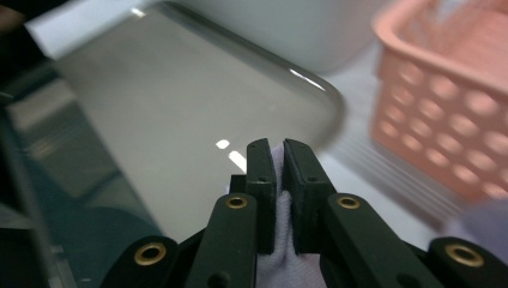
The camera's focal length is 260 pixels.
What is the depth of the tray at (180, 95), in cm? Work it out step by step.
Actual span ≈ 16.7 cm
Edges: (111, 155), (267, 52)
Span in pixels = sqrt((267 - 111)^2 + (155 - 52)^2) = 187 px
Distance from the camera = focal length * actual span / span in pixels = 260 * 16.7 / 187 = 23.2 cm
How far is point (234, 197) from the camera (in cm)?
7.4
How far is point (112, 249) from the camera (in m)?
0.169
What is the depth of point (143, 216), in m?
0.179
